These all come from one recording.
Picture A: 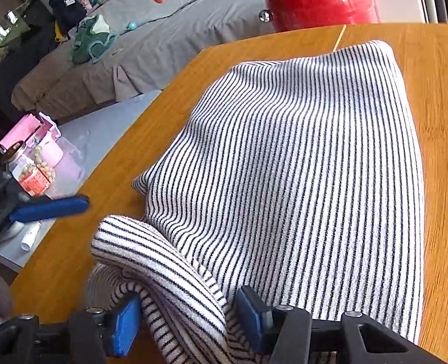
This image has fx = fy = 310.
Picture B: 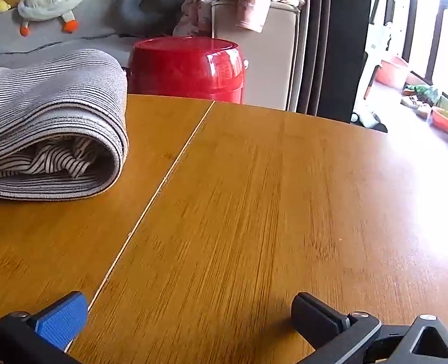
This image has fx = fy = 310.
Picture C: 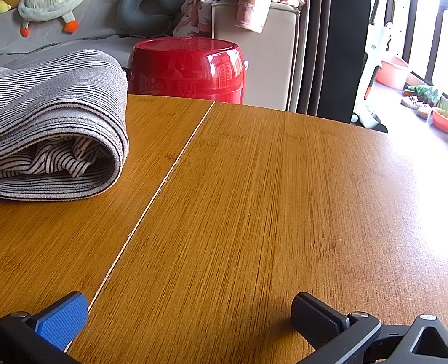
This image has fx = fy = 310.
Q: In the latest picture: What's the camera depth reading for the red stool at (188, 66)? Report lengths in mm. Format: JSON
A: {"result_mm": 559}
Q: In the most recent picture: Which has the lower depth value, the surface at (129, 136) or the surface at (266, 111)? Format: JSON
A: {"result": "surface at (129, 136)"}
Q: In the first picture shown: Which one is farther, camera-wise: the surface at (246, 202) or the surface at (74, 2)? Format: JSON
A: {"result": "surface at (74, 2)"}
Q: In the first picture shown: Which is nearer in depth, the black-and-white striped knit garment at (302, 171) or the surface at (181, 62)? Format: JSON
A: {"result": "black-and-white striped knit garment at (302, 171)"}
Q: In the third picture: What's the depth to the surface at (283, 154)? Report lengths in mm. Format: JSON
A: {"result_mm": 283}
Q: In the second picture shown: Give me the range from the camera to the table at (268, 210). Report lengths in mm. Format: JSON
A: {"result_mm": 214}
